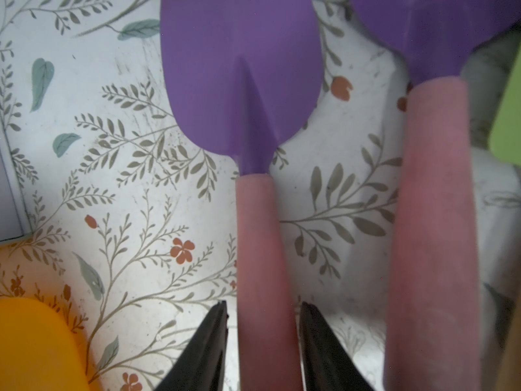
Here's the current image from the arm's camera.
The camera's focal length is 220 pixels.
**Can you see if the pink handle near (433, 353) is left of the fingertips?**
no

